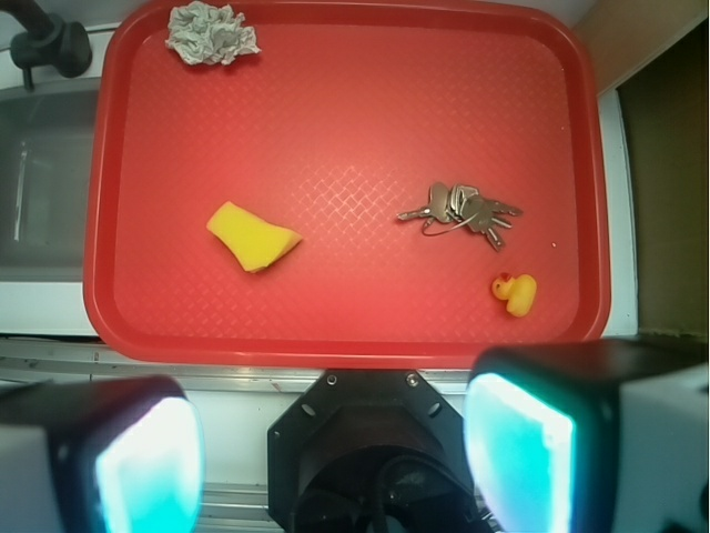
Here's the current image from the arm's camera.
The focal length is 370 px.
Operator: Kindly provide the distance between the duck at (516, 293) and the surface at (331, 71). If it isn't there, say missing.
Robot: 23.2 cm.
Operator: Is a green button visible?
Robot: No.
